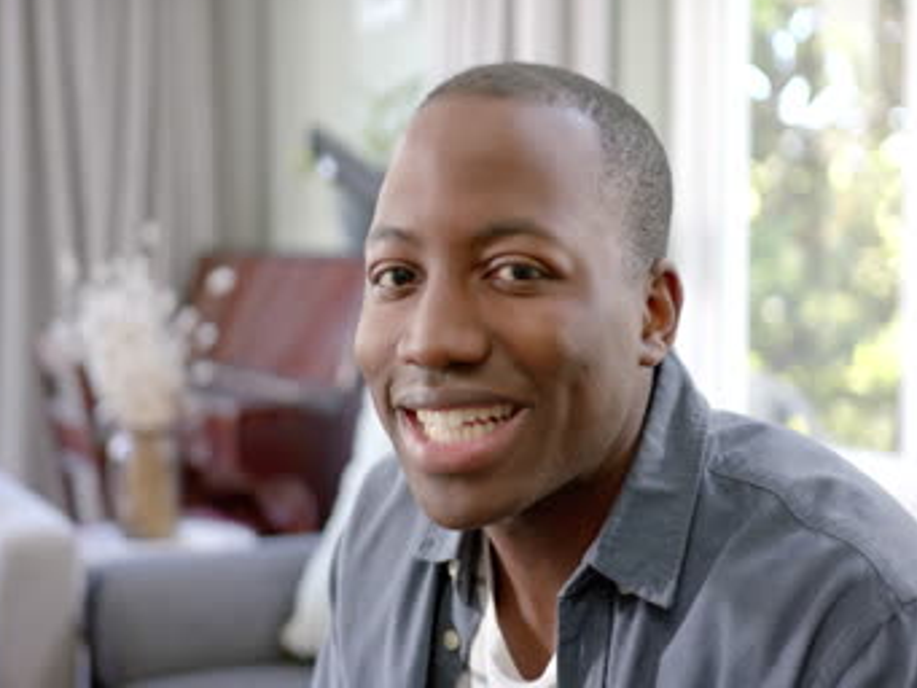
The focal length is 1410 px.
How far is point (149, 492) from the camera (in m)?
3.00
